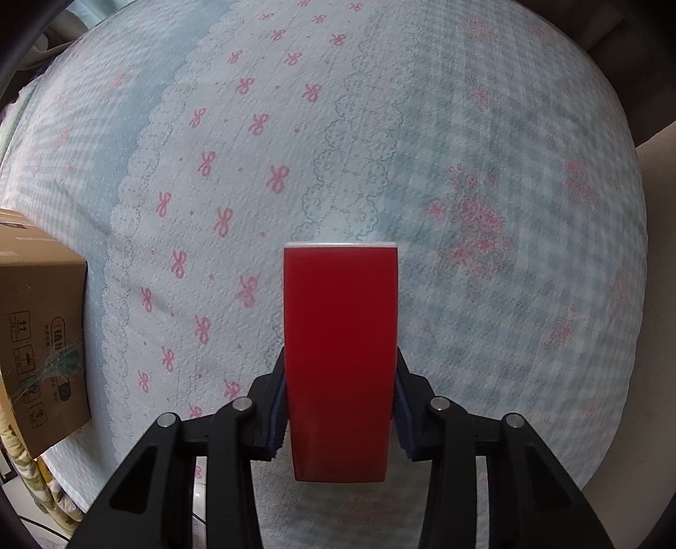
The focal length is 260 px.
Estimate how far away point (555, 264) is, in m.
0.11
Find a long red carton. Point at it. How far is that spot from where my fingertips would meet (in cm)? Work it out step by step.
Where the fingertips would meet: at (340, 360), depth ≈ 12.9 cm
Long red carton: at (340, 359), depth ≈ 8.7 cm
Forward = object depth − fingertip depth = 8.7 − 12.9 = -4.2 cm
Right of the fingertips ≈ 0.0 cm
Down from the fingertips ≈ -1.2 cm
Distance = √(forward² + right² + down²) = √((-4.2)² + 0.0² + (-1.2)²) = 4.4 cm
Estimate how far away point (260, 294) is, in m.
0.12
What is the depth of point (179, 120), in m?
0.12
